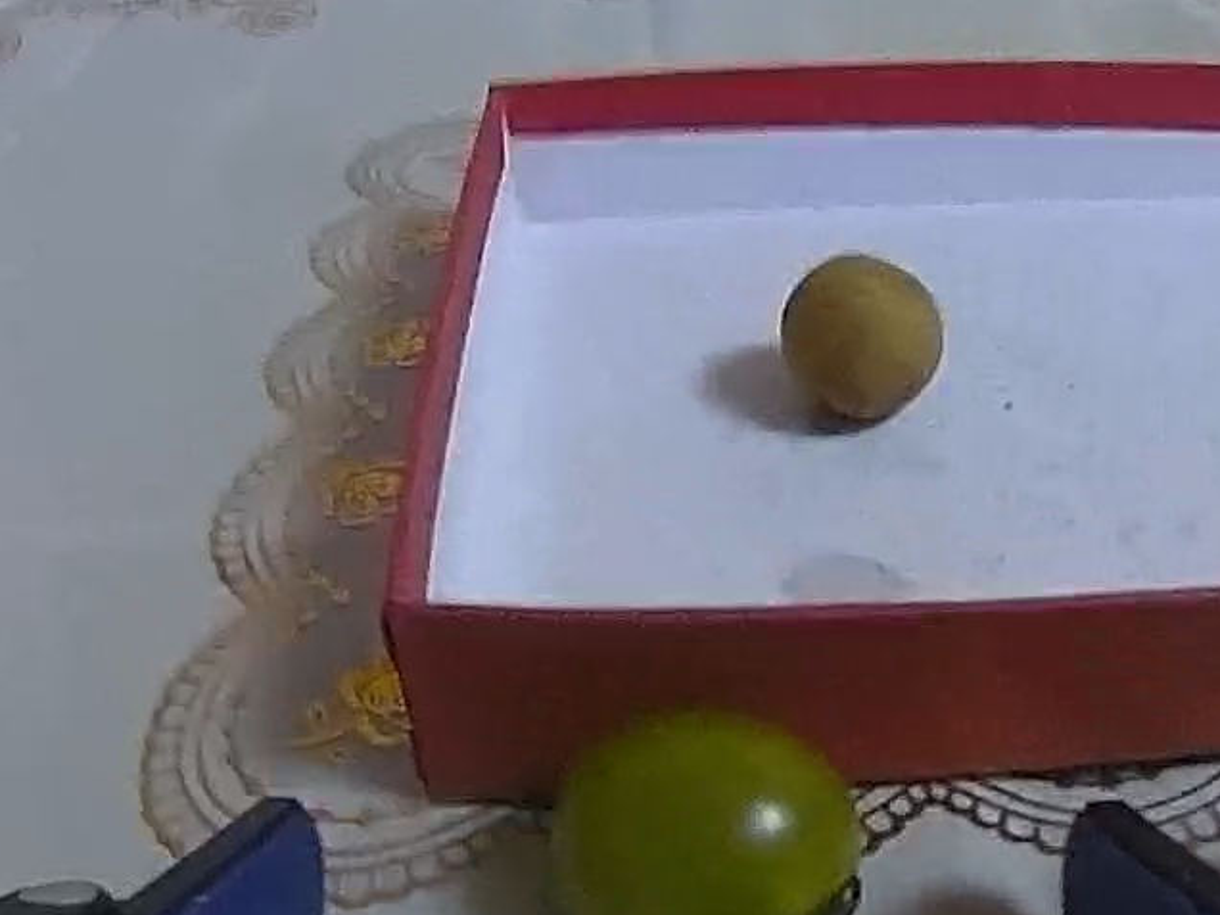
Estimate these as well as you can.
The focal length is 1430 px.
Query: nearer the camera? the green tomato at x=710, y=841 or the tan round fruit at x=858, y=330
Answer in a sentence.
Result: Looking at the green tomato at x=710, y=841 and the tan round fruit at x=858, y=330, the camera sits closer to the green tomato.
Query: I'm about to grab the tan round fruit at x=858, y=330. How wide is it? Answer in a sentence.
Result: For the tan round fruit at x=858, y=330, the width is 0.027 m.
